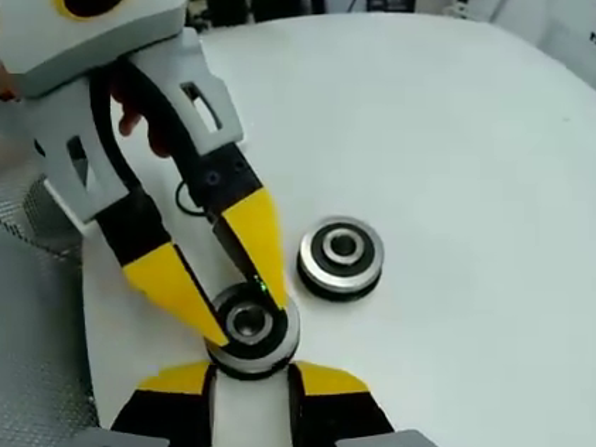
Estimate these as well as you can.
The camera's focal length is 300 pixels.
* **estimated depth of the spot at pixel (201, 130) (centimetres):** 10.7
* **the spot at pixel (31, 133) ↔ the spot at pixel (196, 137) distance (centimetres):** 6.8
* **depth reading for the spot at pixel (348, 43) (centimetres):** 39.4
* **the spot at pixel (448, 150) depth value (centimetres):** 22.4
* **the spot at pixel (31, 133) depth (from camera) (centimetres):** 7.6
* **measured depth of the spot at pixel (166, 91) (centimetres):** 10.2
